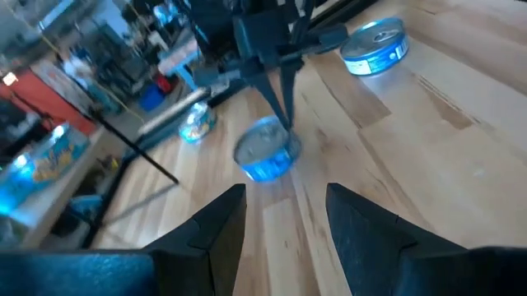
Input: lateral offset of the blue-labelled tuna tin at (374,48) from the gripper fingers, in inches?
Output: Right 5.1 in.
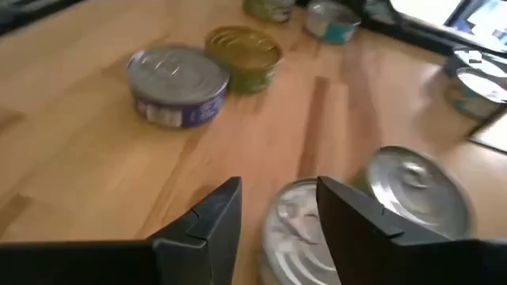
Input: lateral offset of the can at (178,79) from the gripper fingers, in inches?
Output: Left 3.2 in.
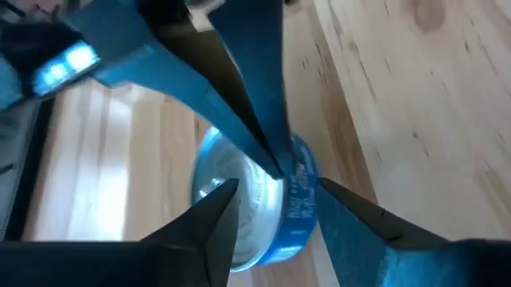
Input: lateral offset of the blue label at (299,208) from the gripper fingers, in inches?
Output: Right 0.4 in.
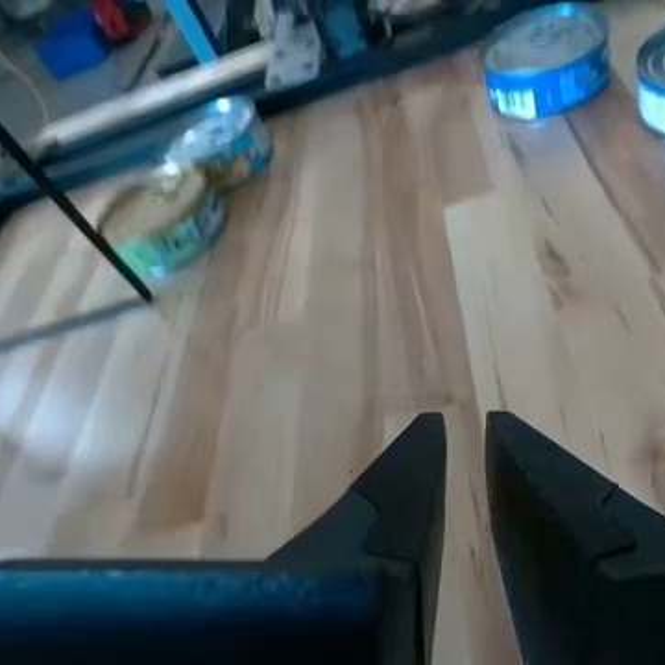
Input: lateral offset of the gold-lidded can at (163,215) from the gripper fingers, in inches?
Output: Left 7.1 in.
